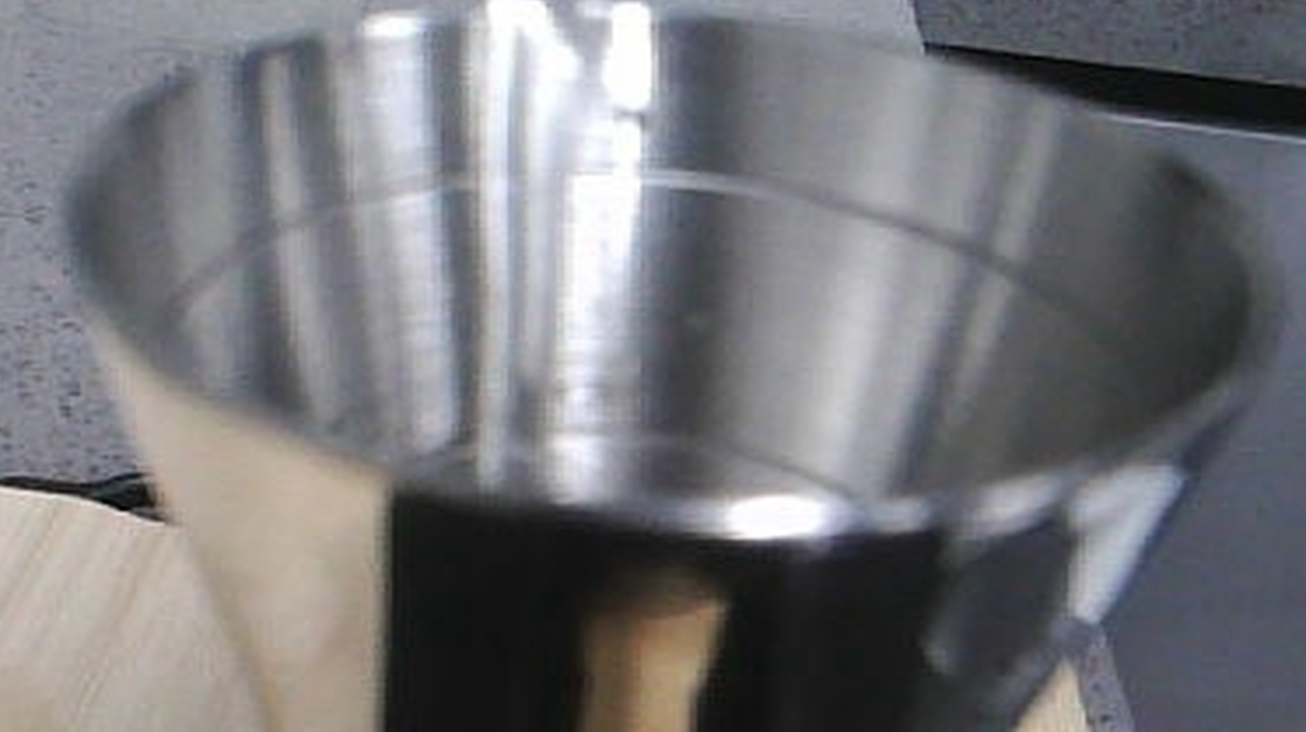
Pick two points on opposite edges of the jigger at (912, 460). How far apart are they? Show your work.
Real span ~ 4.8 cm
Edge pixels: (266, 721), (1270, 316)
Apparent span = sqrt((1270 - 266)**2 + (721 - 316)**2) = 1083 px
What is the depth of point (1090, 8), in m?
0.73
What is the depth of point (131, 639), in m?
0.28
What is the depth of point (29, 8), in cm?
55.5
